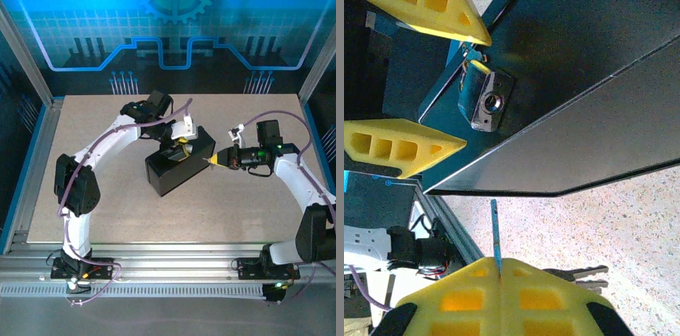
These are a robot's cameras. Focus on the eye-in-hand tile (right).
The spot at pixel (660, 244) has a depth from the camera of 24 centimeters.
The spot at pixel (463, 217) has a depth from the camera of 56 centimeters.
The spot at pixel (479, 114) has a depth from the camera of 13 centimeters.
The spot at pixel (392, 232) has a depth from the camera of 52 centimeters.
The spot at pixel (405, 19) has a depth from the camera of 13 centimeters.
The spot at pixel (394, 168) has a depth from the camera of 14 centimeters.
